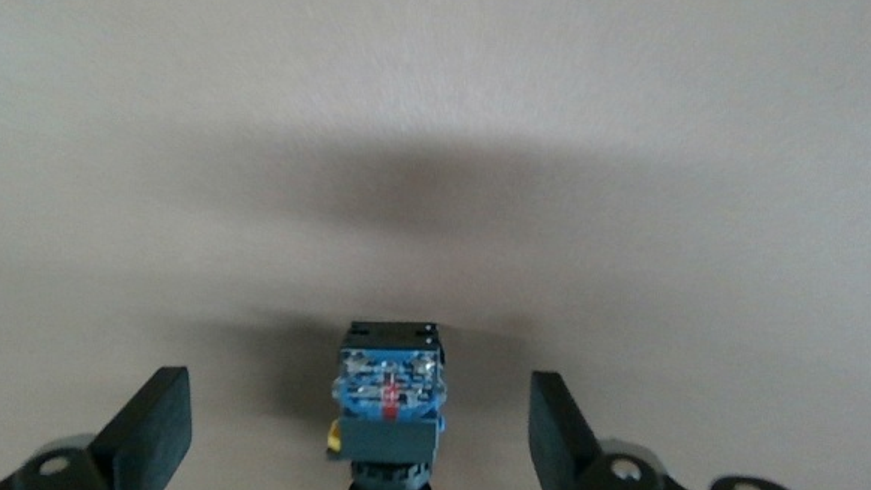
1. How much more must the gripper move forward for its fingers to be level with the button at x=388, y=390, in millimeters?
13 mm
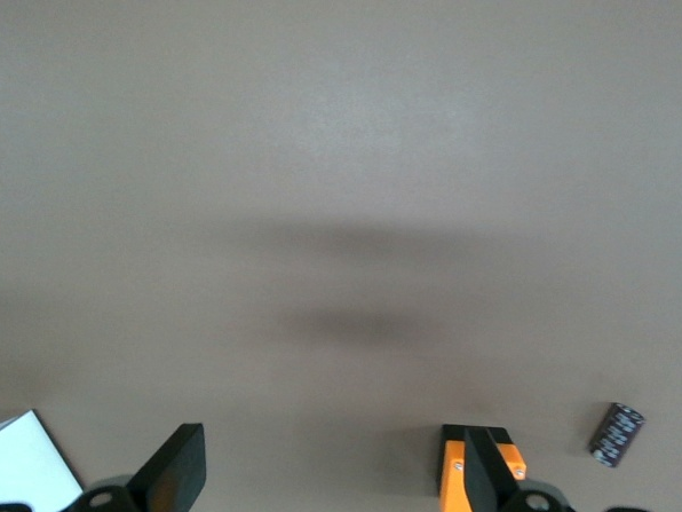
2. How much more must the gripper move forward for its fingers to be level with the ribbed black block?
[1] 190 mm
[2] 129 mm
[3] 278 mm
[3]
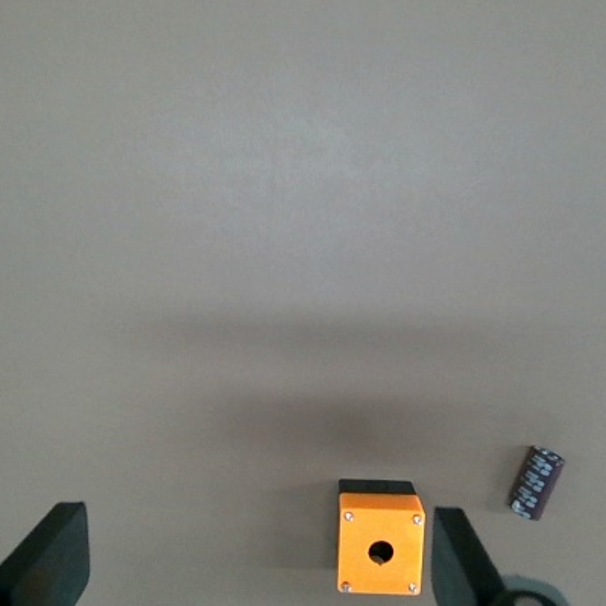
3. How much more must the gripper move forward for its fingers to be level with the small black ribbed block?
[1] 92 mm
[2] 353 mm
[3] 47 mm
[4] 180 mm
[2]
